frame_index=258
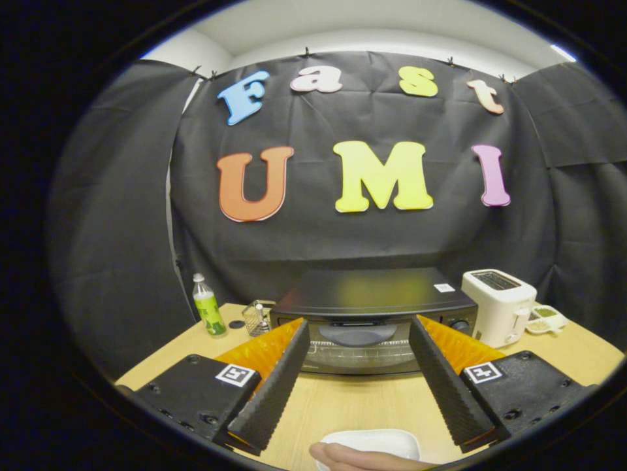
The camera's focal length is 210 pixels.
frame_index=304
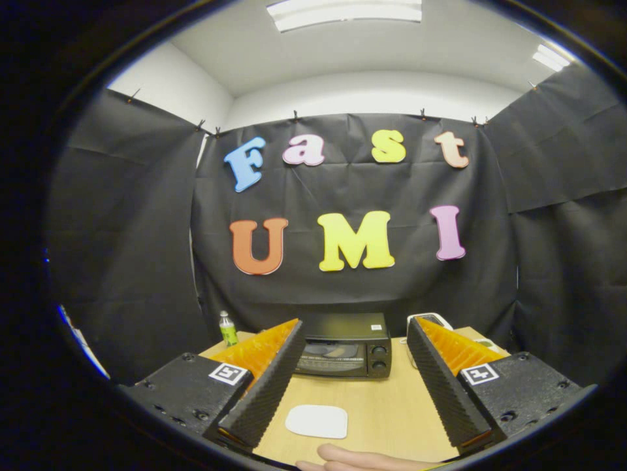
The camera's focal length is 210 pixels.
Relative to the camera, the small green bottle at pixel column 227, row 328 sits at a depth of 0.696 metres.
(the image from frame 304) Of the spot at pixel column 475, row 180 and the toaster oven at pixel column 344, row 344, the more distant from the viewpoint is the spot at pixel column 475, row 180.
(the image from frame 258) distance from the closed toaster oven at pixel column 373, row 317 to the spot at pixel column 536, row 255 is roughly 0.917 metres
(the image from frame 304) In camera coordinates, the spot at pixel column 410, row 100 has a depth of 1.173 metres.
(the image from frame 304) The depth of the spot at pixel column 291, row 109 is 1.405 metres.
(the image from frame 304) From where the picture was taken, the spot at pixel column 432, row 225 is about 0.905 metres away.
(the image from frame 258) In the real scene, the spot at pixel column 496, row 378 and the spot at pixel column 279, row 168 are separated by 0.808 metres, point to point.
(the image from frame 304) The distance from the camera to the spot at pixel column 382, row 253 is 0.936 metres.
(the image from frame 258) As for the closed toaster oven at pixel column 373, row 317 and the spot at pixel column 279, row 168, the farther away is the spot at pixel column 279, row 168.
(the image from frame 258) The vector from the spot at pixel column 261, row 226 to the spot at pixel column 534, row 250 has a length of 1.137 metres.
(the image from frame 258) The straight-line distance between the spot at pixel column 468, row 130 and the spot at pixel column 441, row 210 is 0.472 metres.
